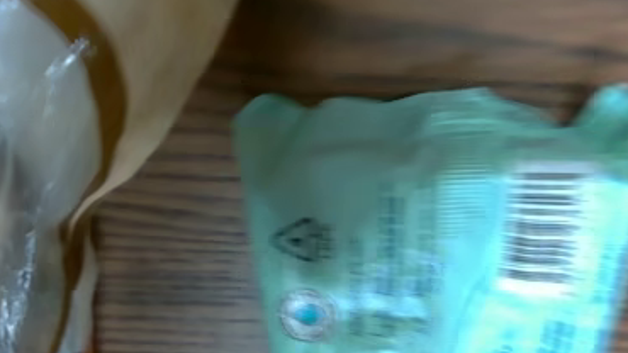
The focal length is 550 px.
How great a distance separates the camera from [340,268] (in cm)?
10.4

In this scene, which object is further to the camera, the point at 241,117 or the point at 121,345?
the point at 121,345

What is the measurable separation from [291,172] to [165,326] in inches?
2.42

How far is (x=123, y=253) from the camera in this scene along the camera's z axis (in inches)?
5.16

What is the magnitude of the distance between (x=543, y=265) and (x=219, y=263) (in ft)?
0.238

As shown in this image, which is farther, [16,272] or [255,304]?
[255,304]

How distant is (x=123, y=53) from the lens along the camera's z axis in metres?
0.096

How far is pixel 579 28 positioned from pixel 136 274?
11.2 cm

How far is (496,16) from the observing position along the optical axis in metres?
0.111

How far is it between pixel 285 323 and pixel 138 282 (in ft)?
0.149

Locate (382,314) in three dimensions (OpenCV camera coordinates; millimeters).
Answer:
(13, 27, 106)

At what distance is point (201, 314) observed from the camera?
13.7 cm

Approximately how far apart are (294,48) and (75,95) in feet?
0.139

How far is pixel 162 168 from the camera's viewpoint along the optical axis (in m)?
0.123

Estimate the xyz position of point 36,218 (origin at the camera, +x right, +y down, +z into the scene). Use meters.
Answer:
(-0.052, 0.008, 0.104)

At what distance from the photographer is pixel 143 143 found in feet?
0.356

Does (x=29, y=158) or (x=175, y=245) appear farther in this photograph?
(x=175, y=245)

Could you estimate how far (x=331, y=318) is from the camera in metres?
0.107

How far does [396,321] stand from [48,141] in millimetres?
73

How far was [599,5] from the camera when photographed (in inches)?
4.32

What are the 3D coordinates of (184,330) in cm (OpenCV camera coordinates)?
(-3.3, 3.9, 13.9)
